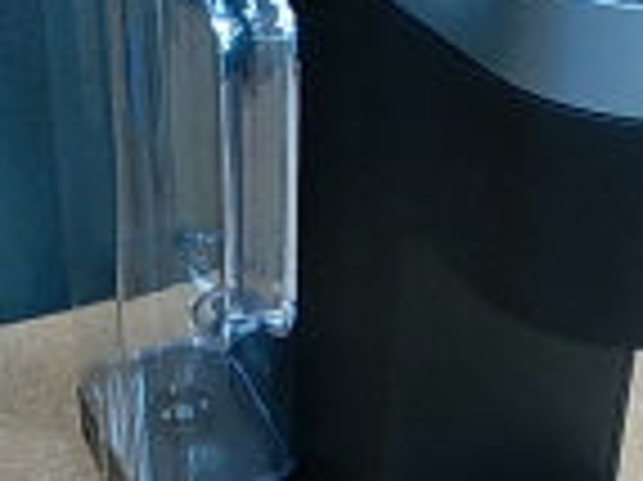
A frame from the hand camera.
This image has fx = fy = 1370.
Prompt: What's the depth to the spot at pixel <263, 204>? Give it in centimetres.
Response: 48.8 centimetres

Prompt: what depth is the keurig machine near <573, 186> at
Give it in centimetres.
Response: 39.9 centimetres

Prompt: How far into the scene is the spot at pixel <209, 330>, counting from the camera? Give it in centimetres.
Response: 53.1 centimetres

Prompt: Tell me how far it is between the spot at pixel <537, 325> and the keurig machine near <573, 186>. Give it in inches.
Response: 2.0 inches

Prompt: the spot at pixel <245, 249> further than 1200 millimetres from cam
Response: no

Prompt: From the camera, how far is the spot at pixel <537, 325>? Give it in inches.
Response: 16.8 inches

